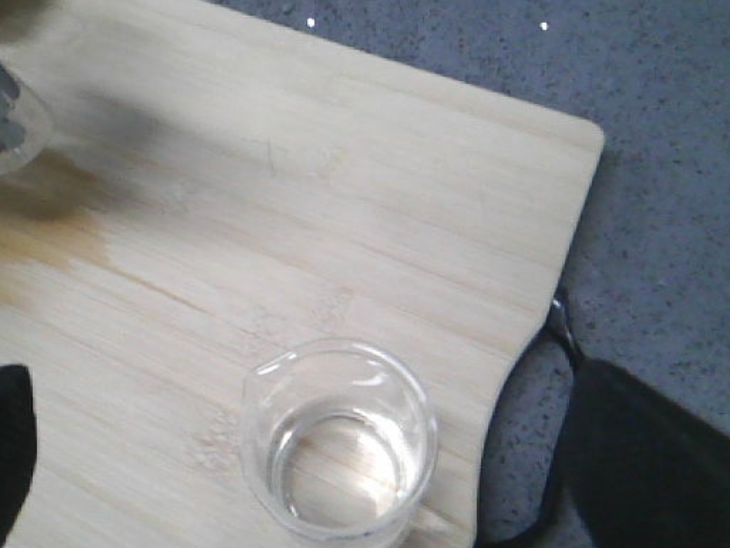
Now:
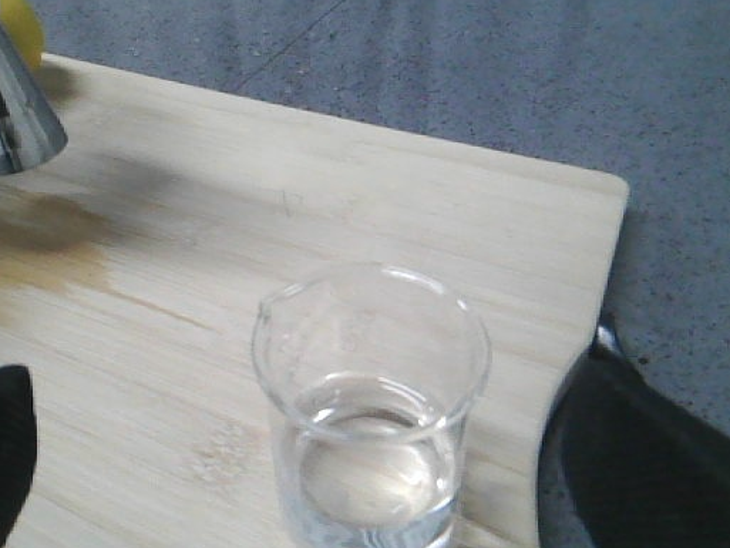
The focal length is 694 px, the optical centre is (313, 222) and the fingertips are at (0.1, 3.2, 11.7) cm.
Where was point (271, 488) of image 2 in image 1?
[261, 481]
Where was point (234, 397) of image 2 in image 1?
[228, 386]
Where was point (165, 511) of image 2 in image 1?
[175, 496]
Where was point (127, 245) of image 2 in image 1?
[121, 212]
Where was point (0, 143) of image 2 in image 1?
out of view
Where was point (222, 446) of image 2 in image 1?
[220, 434]
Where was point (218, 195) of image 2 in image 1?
[205, 149]
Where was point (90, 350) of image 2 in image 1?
[98, 335]
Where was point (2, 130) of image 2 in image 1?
out of view
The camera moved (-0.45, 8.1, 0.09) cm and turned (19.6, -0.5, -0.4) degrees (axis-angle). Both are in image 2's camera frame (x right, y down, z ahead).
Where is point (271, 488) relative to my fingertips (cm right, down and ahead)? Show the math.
Same point in image 1: (261, 481)
Lens distortion: small
With the camera's turn undone = (261, 481) rotated by (-19.6, 0.5, 0.4) degrees = (253, 805)
Parallax in y = 805 - 488 = 317 px
Pixels from centre = 805 - 222 = 583 px
Depth = (focal length * move down - pixels from centre * move ahead) / parallax = (694 * 8.1 - 583 * 0.09) / 317 = (5621.4 - 52.47) / 317 = 5568.93 / 317 = 17.6 cm
Right of the camera = (x - centre x) * depth / focal length = (271 - 313) * 17.6 / 694 = -1.1 cm
Down from the camera = (y - centre y) * depth / focal length = (488 - 222) * 17.6 / 694 = 6.7 cm
Offset = (right, down, depth) - fingertips = (-1.1, 6.7, 17.6) - (0.1, 3.2, 11.7) = (-1.2, 3.5, 5.9) cm
Would the fingertips close on that exact spot? no
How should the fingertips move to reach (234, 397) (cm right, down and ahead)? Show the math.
Same point in image 1: (228, 386)
Lens distortion: small
With the camera's turn undone = (228, 386) rotated by (-19.6, 0.5, 0.4) degrees = (219, 670)
Parallax in y = 670 - 397 = 273 px
Pixels from centre = 670 - 222 = 448 px
Depth = (focal length * move down - pixels from centre * move ahead) / parallax = (694 * 8.1 - 448 * 0.09) / 273 = (5621.4 - 40.32) / 273 = 5581.08 / 273 = 20.4 cm
Right of the camera = (x - centre x) * depth / focal length = (234 - 313) * 20.4 / 694 = -2.3 cm
Down from the camera = (y - centre y) * depth / focal length = (397 - 222) * 20.4 / 694 = 5.1 cm
Offset = (right, down, depth) - fingertips = (-2.3, 5.1, 20.4) - (0.1, 3.2, 11.7) = (-2.4, 1.9, 8.7) cm
Would the fingertips close on that exact spot? no
